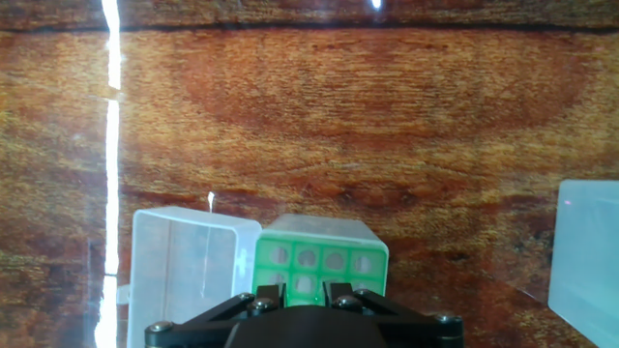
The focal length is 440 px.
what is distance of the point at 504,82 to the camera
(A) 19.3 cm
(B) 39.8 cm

(B)

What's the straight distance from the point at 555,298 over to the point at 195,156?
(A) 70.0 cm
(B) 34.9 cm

(B)

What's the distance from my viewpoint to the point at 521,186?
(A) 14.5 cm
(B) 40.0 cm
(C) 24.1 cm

(B)

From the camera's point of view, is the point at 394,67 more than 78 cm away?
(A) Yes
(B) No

(B)

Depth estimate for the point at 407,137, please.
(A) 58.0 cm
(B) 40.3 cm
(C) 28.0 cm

(B)

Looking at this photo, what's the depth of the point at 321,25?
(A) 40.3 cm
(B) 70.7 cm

(A)

